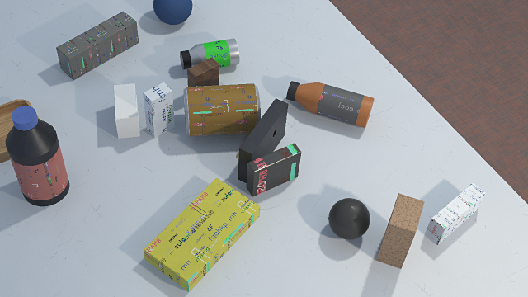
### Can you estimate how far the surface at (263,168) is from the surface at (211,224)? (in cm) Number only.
10.5

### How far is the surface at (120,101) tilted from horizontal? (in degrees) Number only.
0

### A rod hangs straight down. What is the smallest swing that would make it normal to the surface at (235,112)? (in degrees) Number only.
50

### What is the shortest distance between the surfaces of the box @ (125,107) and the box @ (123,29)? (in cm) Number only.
8.7

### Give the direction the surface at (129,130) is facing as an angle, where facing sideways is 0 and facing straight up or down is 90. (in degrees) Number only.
0

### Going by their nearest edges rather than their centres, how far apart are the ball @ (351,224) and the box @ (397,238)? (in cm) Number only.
2.3

